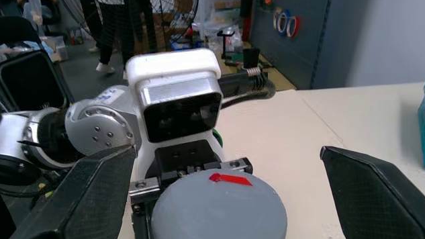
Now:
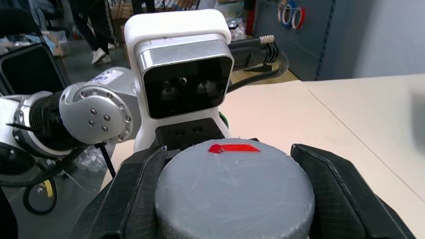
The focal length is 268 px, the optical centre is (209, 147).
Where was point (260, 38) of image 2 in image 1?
[248, 71]
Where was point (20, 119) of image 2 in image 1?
[28, 134]
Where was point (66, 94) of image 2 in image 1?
[72, 112]
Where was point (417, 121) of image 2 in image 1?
[406, 130]
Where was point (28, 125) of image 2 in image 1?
[36, 140]
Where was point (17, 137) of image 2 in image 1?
[25, 152]
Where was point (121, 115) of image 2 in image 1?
[123, 131]
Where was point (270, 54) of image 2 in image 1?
[257, 84]
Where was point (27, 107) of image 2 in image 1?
[35, 123]
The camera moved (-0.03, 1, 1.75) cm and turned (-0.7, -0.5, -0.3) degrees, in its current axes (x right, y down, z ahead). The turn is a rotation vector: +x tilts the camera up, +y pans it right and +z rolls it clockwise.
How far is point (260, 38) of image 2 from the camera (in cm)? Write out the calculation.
Same point in image 1: (248, 71)
Lens distortion: small
Corrected for the turn = (248, 71) rotated by (0.7, 0.5, 0.3) degrees = (251, 68)
Shift in y = 68 - 38 = 30 px
Pixels from centre = 68 - 147 = -79 px
Depth = (focal length × move down - pixels from centre × move ahead) / shift = (268 × 1 - (-79) × 1.75) / 30 = (268 - (-138.25)) / 30 = 406.25 / 30 = 13.5 cm
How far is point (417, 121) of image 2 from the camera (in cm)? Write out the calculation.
Same point in image 1: (406, 130)
Lens distortion: small
Corrected for the turn = (406, 130) rotated by (0.7, 0.5, 0.3) degrees = (410, 128)
Shift in x = 410 - 417 = -7 px, too small to triangulate
Depth ≈ 45.6 cm
